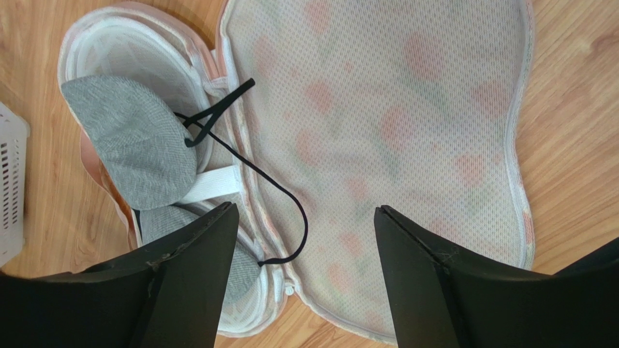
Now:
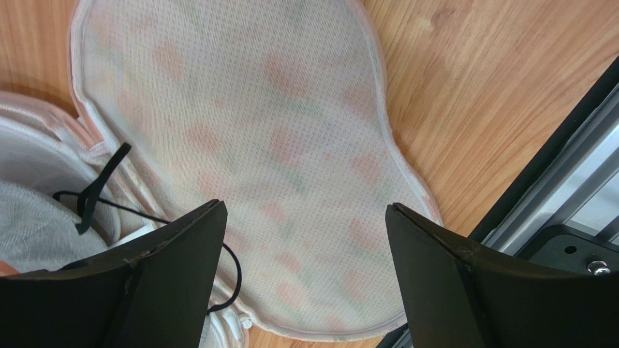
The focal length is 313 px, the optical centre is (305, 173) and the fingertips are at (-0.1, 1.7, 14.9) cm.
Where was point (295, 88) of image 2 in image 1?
[428, 70]
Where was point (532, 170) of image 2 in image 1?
out of view
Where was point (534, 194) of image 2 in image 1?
out of view
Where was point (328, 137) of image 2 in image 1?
[442, 128]
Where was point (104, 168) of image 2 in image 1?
[222, 99]
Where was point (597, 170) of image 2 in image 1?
out of view
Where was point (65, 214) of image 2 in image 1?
[176, 129]
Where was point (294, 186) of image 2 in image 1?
[388, 168]
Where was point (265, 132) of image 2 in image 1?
[381, 106]
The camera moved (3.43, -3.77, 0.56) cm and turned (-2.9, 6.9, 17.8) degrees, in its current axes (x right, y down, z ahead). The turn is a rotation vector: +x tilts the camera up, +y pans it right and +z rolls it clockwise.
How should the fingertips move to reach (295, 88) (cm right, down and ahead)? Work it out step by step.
In image 1: (428, 70)
Lens distortion: small
Without the rotation = (428, 70) rotated by (2.9, -6.9, -17.8) degrees = (350, 29)
Parallax in y = 29 - 88 = -59 px
Pixels from centre = 29 - 173 = -144 px
Depth = (focal length * move down - pixels from centre * move ahead) / parallax = (313 * (-3.77) - (-144) * 0.56) / (-59) = (-1180.01 - (-80.64)) / (-59) = -1099.37 / (-59) = 18.6 cm
Right of the camera = (x - centre x) * depth / focal length = (295 - 305) * 18.6 / 313 = -0.6 cm
Down from the camera = (y - centre y) * depth / focal length = (88 - 173) * 18.6 / 313 = -5.1 cm
From the fingertips = (right, down, depth) - fingertips = (-0.6, -5.1, 18.6) - (-0.1, 1.7, 14.9) = (-0.5, -6.8, 3.7) cm
Between the fingers? no
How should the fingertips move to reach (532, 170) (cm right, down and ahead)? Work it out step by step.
In image 1: out of view, so can't triangulate
Depth: about 18.5 cm
Right of the camera: about 13.6 cm
Down from the camera: about -0.1 cm
From the fingertips = (right, down, depth) - fingertips = (13.6, -0.1, 18.5) - (-0.1, 1.7, 14.9) = (13.7, -1.8, 3.6) cm
Between the fingers? no
